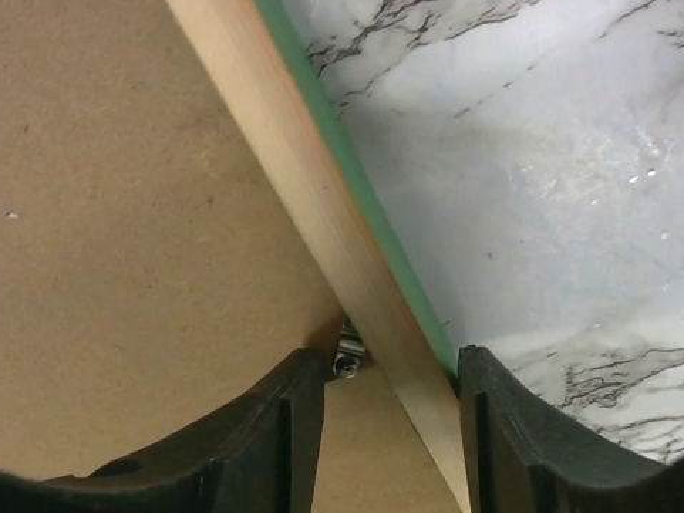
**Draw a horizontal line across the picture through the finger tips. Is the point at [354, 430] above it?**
no

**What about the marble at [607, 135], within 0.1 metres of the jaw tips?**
yes

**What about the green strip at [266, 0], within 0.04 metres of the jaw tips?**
no

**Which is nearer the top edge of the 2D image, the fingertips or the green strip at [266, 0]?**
the green strip at [266, 0]

